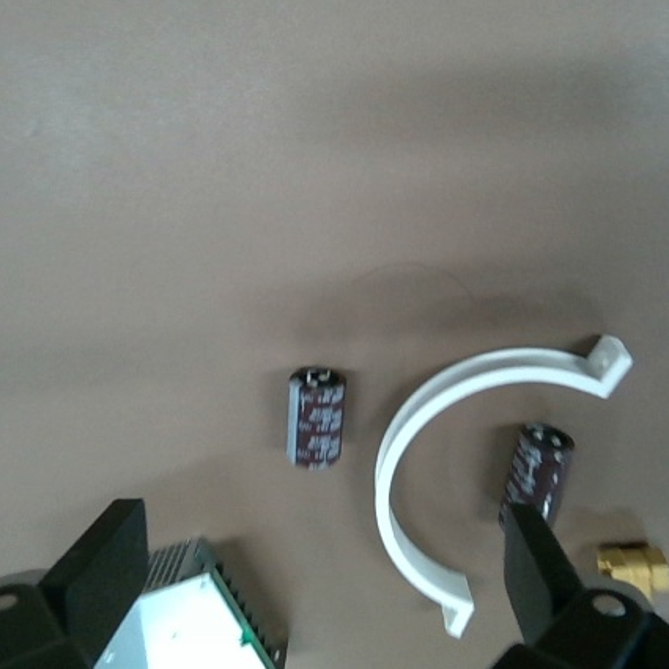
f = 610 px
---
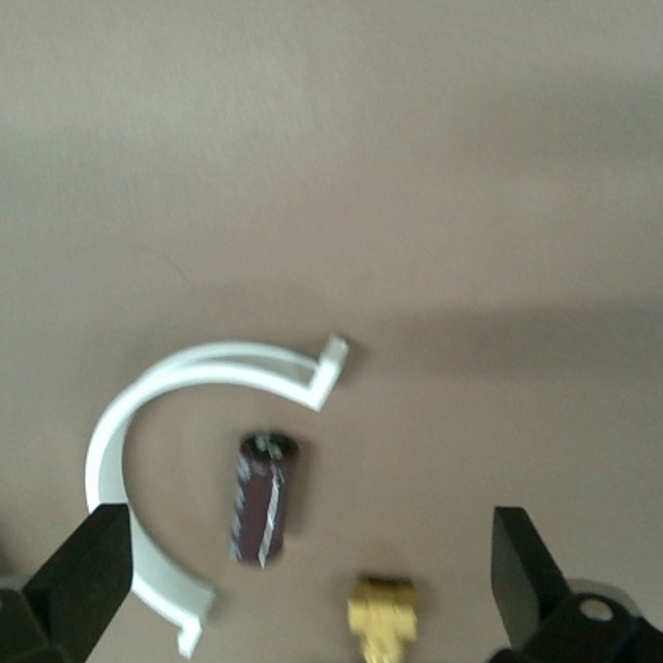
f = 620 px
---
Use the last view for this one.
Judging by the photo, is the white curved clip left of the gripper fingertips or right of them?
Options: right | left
left

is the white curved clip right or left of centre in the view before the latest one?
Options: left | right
right

